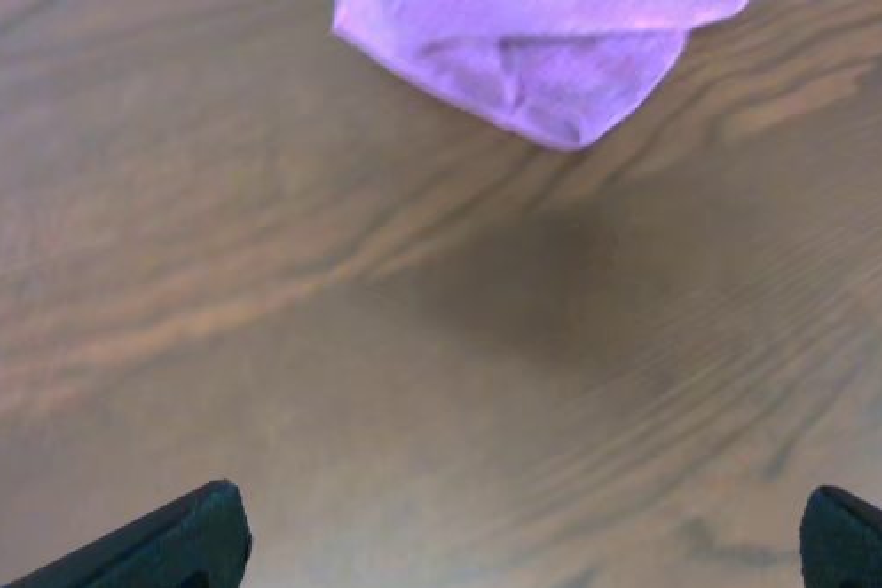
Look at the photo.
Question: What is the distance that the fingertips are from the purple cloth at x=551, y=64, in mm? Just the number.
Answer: 305

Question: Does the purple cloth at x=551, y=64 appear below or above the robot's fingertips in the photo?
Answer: above

